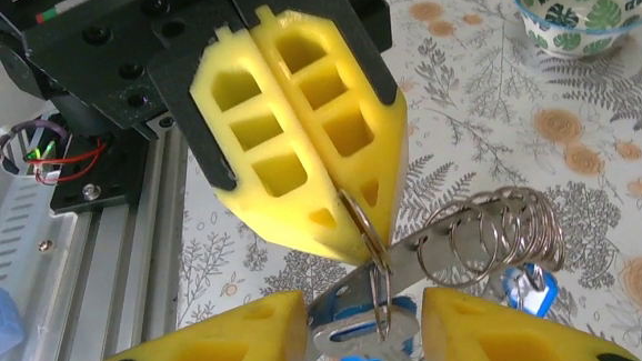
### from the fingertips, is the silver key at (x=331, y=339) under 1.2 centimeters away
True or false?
false

